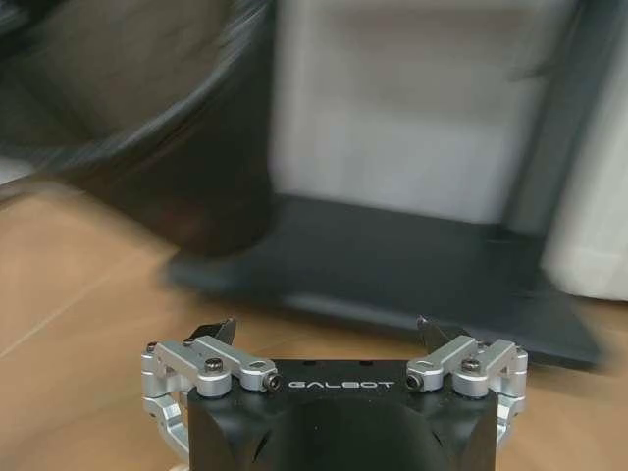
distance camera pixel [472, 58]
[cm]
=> Pixel [472, 58] sits about 63.8 centimeters away.
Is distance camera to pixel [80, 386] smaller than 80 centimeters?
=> yes
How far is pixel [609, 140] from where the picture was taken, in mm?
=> Looks like 553 millimeters.
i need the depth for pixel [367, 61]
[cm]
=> 69.2 centimeters from the camera.
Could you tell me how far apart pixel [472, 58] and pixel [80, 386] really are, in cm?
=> Roughly 74.4 centimeters in a straight line.
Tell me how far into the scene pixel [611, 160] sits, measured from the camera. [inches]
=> Roughly 22.2 inches.
